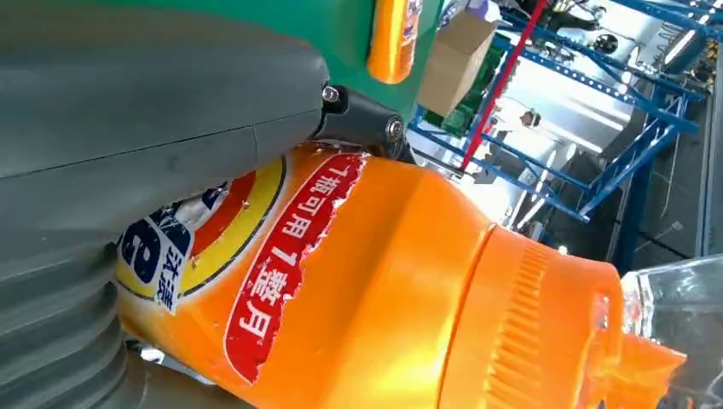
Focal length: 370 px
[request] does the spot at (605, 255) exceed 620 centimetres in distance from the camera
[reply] No
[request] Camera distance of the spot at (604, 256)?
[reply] About 306 centimetres
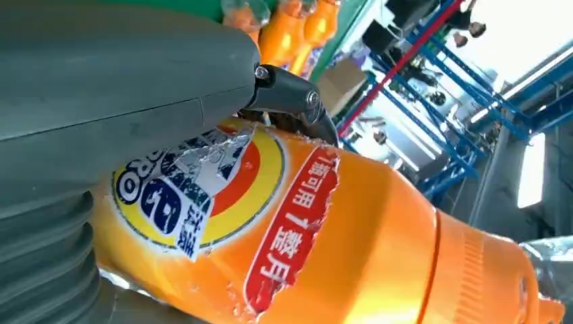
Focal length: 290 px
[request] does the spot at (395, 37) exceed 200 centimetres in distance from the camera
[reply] No
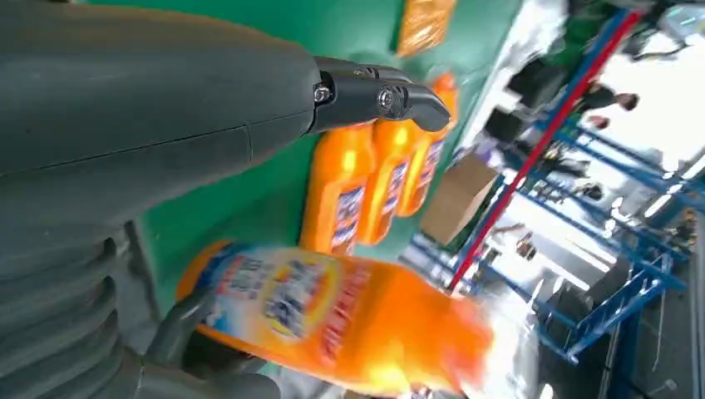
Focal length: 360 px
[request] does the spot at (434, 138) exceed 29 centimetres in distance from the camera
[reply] Yes
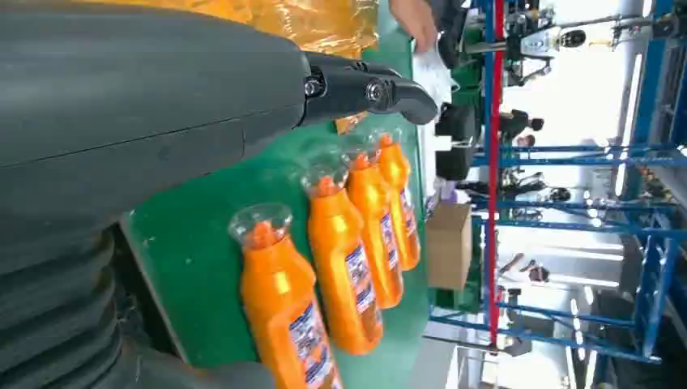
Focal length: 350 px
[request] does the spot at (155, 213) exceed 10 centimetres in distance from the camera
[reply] Yes
